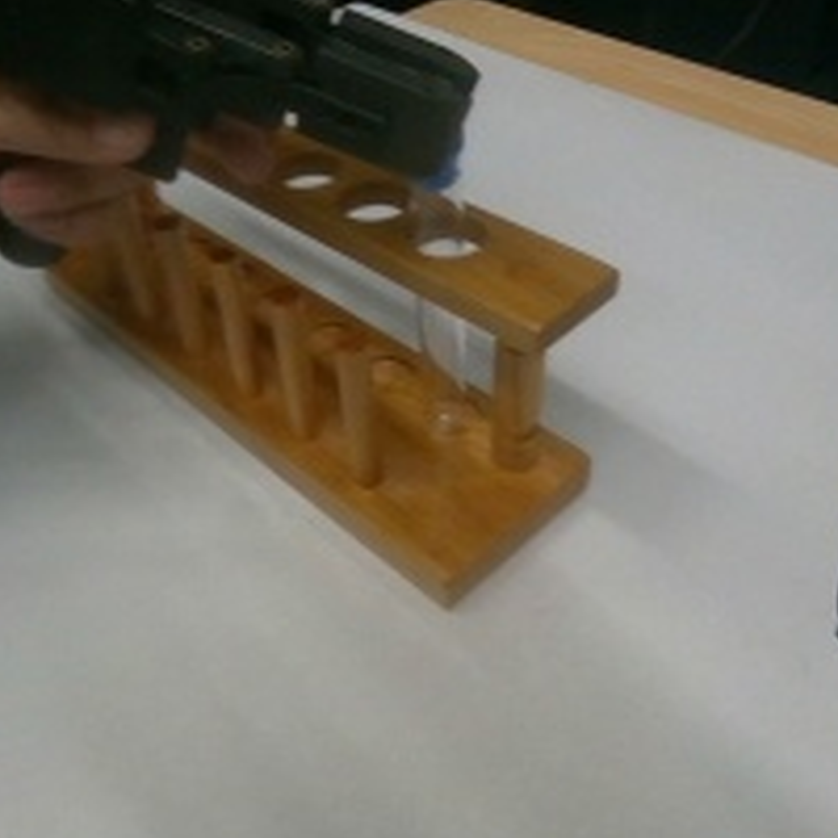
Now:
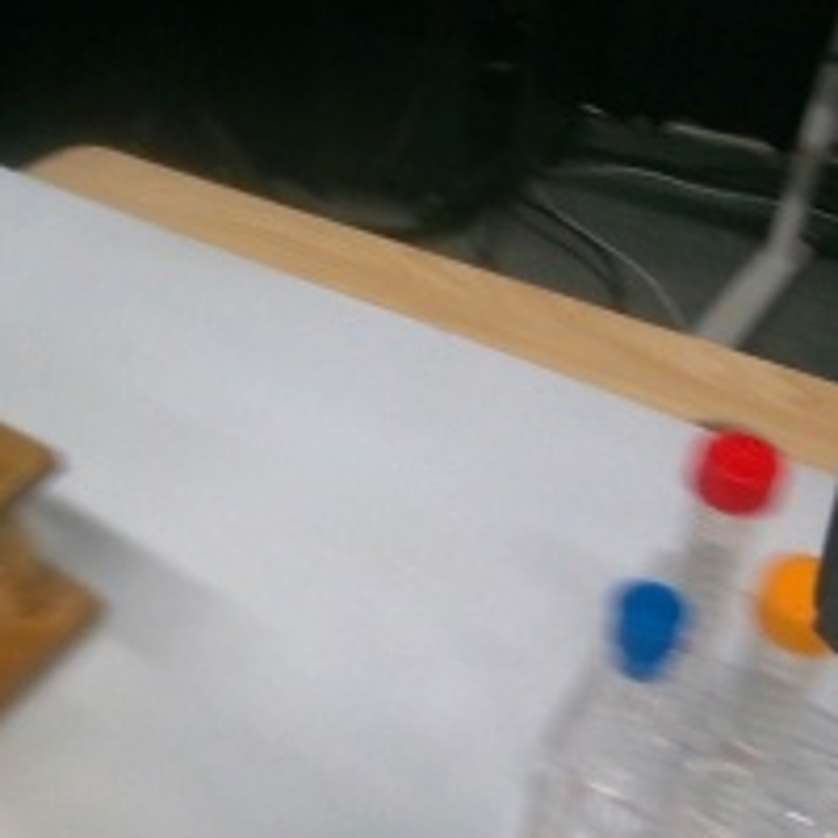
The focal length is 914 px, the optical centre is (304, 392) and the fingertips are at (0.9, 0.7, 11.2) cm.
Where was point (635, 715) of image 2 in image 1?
out of view
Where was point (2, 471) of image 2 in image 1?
[561, 290]
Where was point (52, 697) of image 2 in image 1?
[538, 564]
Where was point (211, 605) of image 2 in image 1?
[704, 485]
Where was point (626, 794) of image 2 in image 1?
out of view
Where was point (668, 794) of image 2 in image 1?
out of view
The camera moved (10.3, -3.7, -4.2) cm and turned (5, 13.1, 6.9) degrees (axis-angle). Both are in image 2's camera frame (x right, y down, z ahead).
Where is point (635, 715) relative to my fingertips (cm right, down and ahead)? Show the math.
Same point in image 1: out of view, so can't triangulate
Depth by eye ≈ 22.8 cm
Right of the camera = (x − centre x) × depth / focal length = (635 − 304) × 22.8 / 914 = 8.3 cm
Down from the camera = (y − centre y) × depth / focal length = (715 − 392) × 22.8 / 914 = 8.1 cm
Offset = (right, down, depth) − fingertips = (8.3, 8.1, 22.8) − (0.9, 0.7, 11.2) = (7.4, 7.4, 11.6) cm
Is that point where the fingertips would close? no
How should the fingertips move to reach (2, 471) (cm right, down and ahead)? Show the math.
Same point in image 1: (561, 290)
Lens distortion: small
With the camera's turn undone = (561, 290) rotated by (-5, -13.1, -6.9) degrees = (336, 356)
Parallax in x = 336 − 2 = 334 px
Pixels from centre = 336 − 304 = 32 px
Depth = (focal length × move right − pixels from centre × move ahead) / parallax = (914 × 10.3 − 32 × (-4.2)) / 334 = (9414.2 − (-134.4)) / 334 = 9548.6 / 334 = 28.6 cm
Right of the camera = (x − centre x) × depth / focal length = (2 − 304) × 28.6 / 914 = -9.4 cm
Down from the camera = (y − centre y) × depth / focal length = (471 − 392) × 28.6 / 914 = 2.5 cm
Offset = (right, down, depth) − fingertips = (-9.4, 2.5, 28.6) − (0.9, 0.7, 11.2) = (-10.3, 1.8, 17.4) cm
Is that point where the fingertips would close? no
